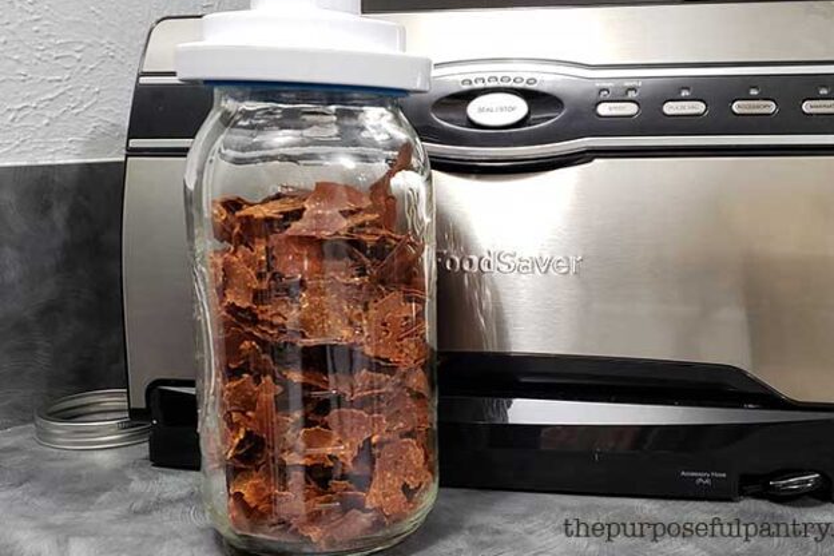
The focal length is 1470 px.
Grasp planning: width of the pile of dried chips? (Unit: centimetres) No need to be exact. Leave out the unit.
10
How long is the pile of dried chips, as best you can tell? (Unit: centimetres) No need to be exact. Leave out the unit.
17
What's the depth to the black drip tray? (Unit: centimetres) No need to be exact. Leave out the unit.
77
